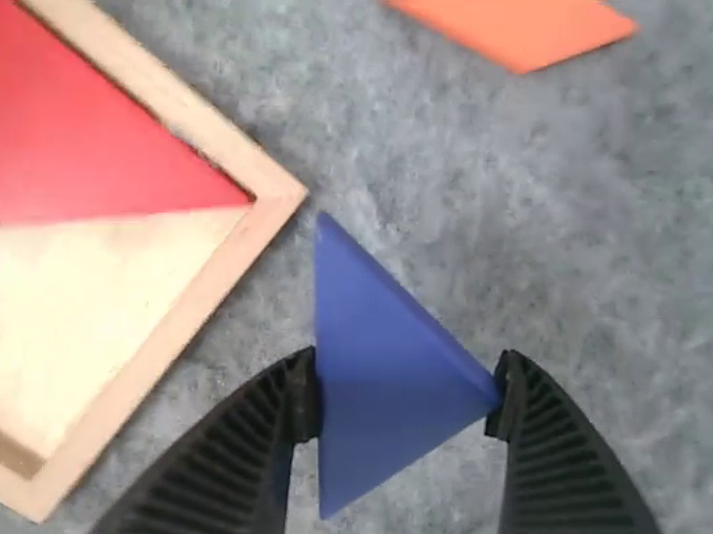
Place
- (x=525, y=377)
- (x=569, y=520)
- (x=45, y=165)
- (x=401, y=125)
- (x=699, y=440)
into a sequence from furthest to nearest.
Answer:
1. (x=699, y=440)
2. (x=401, y=125)
3. (x=45, y=165)
4. (x=525, y=377)
5. (x=569, y=520)

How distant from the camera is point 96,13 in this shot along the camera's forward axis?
166 mm

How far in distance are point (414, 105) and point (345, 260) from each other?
0.091 m

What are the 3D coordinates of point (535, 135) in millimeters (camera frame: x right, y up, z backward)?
(57, 42, -189)

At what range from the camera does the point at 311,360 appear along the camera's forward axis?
0.125 metres

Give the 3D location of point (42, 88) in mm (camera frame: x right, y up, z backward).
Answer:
(-82, 47, -160)

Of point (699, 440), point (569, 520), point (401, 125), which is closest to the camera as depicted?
point (569, 520)

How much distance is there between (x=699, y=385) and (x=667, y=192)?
2.74 inches

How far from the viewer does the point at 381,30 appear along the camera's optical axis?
179 mm

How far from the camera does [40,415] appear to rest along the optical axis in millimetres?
178

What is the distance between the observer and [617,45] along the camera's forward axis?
0.189m

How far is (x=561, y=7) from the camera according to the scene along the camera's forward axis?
0.181 m

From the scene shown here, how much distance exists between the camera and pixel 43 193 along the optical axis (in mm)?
163

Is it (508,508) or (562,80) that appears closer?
(508,508)

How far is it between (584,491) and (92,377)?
0.472 feet

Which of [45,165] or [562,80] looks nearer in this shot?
[45,165]

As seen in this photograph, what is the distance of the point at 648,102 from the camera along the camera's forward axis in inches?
7.59

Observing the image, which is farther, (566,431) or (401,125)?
(401,125)

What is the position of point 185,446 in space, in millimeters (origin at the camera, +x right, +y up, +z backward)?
(-27, -29, -97)

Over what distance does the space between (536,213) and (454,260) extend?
31 mm

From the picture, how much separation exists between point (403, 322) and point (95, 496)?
12.9cm

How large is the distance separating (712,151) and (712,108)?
0.014m

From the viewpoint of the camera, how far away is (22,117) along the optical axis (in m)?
0.160
